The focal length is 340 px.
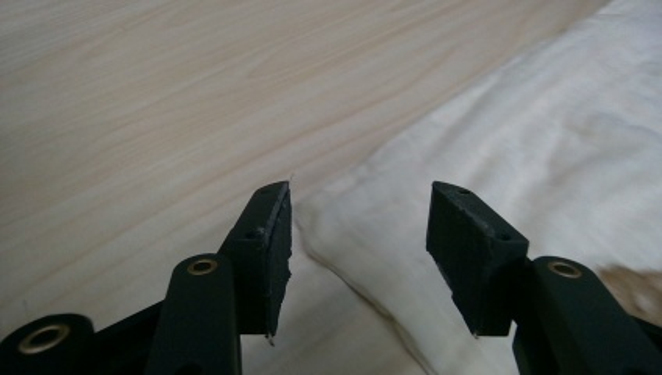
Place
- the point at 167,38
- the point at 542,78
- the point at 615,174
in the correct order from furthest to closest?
1. the point at 167,38
2. the point at 542,78
3. the point at 615,174

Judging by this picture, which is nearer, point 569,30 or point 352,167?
point 352,167

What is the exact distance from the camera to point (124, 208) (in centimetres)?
14.5

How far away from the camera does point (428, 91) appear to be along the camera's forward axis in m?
0.18

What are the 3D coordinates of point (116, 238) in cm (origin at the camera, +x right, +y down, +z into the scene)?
(-8.9, 2.1, 13.9)

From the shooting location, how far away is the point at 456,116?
167 mm

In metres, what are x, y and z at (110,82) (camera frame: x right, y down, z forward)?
(-0.120, -0.057, 0.182)

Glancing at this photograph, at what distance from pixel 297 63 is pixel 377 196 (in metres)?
0.09

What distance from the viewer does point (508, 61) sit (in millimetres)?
186

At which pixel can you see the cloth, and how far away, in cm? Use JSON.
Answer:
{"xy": [506, 133], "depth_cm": 16.1}

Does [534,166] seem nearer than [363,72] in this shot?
Yes

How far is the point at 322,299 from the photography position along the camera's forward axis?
0.13m

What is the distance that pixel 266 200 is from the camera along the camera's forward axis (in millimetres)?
90

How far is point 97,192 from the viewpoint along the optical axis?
0.490 feet

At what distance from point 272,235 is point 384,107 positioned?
0.11m

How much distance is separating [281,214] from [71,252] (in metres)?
0.11

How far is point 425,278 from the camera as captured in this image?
129 mm

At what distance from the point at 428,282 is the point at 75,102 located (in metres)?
0.19
